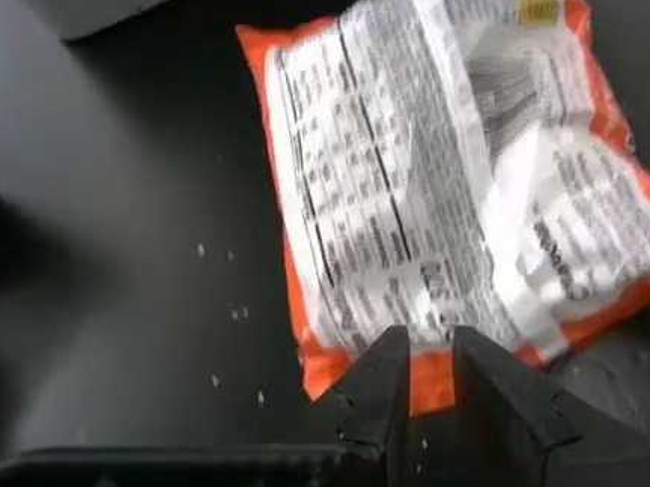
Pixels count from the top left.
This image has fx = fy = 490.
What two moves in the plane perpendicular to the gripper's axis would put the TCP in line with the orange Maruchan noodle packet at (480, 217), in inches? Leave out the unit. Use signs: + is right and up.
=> 0.5, 0.9
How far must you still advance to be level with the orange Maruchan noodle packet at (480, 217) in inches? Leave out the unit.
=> 0.9
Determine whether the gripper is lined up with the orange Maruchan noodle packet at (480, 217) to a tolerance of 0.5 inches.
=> No.
